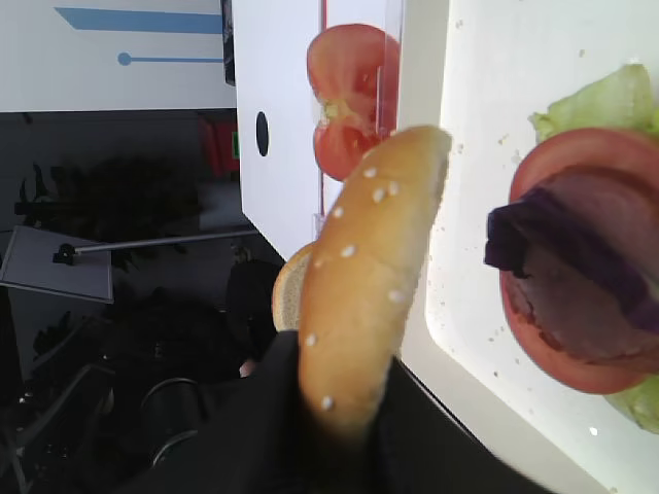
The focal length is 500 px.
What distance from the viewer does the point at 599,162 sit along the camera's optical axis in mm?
156

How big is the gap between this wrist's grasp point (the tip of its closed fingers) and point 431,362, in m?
0.21

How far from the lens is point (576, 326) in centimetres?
16.6

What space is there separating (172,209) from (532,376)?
11.290 ft

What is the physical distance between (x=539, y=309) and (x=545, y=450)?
99 millimetres

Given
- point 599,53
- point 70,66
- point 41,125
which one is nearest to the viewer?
point 599,53

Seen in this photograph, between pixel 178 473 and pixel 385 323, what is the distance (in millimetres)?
35

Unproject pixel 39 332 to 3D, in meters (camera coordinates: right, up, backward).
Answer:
(-2.026, -0.703, -3.514)

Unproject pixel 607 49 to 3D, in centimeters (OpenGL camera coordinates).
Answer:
(10.4, 6.9, -19.1)

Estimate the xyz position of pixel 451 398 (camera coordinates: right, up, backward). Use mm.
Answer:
(66, -93, -281)

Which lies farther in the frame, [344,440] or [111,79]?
[111,79]

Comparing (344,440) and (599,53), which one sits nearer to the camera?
(344,440)

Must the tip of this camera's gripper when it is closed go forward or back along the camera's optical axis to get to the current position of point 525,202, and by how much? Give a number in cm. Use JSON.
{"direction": "forward", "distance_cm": 4.5}

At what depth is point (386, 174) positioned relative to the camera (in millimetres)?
82

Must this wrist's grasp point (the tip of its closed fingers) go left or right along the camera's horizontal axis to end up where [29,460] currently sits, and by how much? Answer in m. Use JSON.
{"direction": "left", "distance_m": 0.216}

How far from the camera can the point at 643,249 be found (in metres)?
0.14

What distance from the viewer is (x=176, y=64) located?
143.0 centimetres

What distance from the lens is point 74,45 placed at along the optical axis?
131.7 cm

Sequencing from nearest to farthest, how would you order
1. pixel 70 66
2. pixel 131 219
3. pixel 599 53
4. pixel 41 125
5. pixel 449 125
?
pixel 599 53
pixel 449 125
pixel 70 66
pixel 41 125
pixel 131 219

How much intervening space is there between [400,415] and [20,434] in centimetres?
39.8

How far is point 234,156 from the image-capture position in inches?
70.08

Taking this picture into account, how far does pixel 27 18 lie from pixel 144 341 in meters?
1.04

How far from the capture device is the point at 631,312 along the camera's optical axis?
0.14 meters

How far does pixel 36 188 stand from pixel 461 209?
348.2cm

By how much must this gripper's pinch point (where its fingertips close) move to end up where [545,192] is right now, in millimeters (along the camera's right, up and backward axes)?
(69, 45, -44)

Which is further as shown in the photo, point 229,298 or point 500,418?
point 229,298

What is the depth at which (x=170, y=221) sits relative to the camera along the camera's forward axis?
11.417ft
